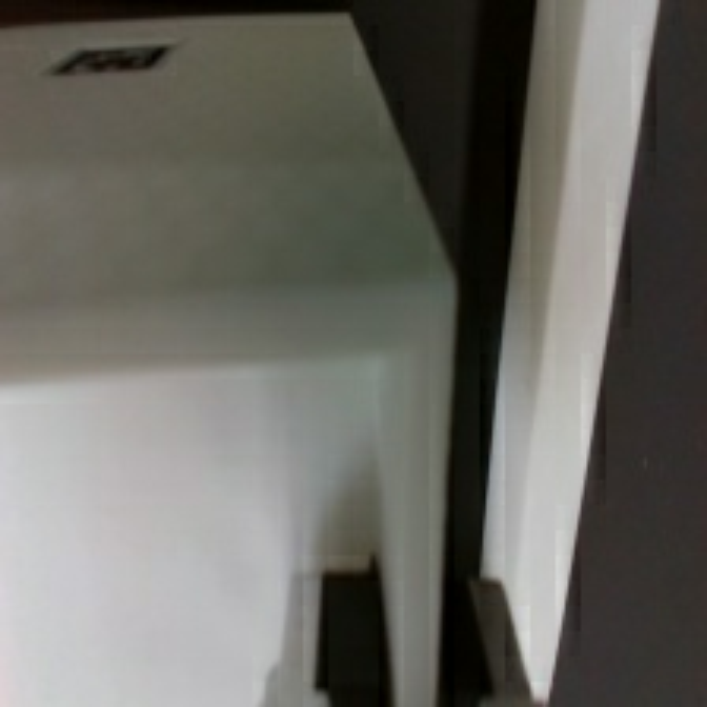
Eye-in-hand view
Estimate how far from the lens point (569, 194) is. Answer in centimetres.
Roughly 14.4 centimetres from the viewpoint.

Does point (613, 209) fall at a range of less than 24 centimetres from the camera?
Yes.

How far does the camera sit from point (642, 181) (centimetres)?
Estimated at 17.7 centimetres.

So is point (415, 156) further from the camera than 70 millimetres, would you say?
Yes.

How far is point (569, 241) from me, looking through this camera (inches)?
Somewhere near 5.8 inches.

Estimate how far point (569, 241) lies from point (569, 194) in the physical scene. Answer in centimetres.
That's roughly 0.8 centimetres.

